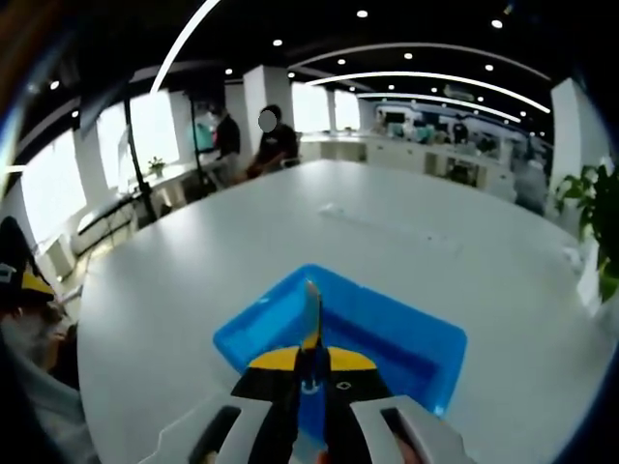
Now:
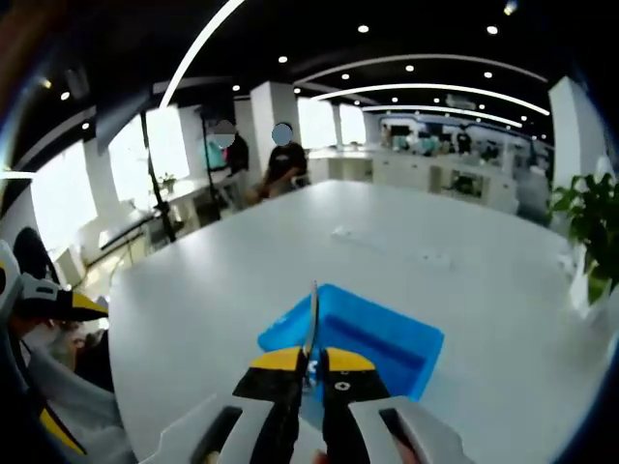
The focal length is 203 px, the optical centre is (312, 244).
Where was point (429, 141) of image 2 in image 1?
[425, 130]
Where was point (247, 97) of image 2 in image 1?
[239, 81]
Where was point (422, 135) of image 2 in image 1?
[417, 124]
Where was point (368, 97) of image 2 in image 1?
[364, 83]
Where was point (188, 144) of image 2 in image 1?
[178, 128]
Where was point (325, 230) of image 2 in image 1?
[315, 208]
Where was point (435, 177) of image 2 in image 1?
[431, 164]
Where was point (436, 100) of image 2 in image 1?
[434, 89]
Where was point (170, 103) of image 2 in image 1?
[161, 88]
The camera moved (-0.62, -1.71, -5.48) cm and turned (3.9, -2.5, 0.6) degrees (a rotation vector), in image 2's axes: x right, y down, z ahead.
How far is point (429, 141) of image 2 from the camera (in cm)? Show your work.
Match in image 1: (425, 130)
Lens distortion: too large to triangulate
Depth: about 383.5 cm
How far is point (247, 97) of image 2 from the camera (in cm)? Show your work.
Match in image 1: (239, 81)
Lens distortion: too large to triangulate
Depth: about 324.6 cm
